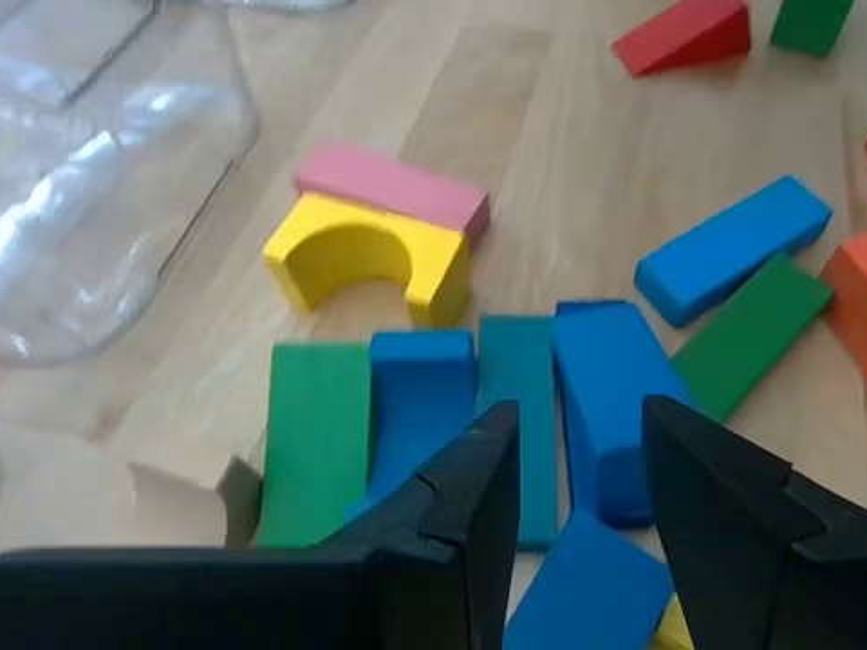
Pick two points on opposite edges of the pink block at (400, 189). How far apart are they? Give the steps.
Actual size ≈ 7.5 cm
Edge pixels: (303, 161), (487, 214)
Apparent size = √((487 − 303)² + (214 − 161)²) = 191 px
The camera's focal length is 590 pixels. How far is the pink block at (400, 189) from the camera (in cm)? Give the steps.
Depth = focal length × actual size / apparent size = 590 × 7.5 / 191 = 23.2 cm
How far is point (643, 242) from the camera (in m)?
0.222
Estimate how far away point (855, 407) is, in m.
0.186
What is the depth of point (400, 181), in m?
0.218
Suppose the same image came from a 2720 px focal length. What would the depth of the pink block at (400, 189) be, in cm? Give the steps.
Depth = focal length × actual size / apparent size = 2720 × 7.5 / 191 = 106.8 cm
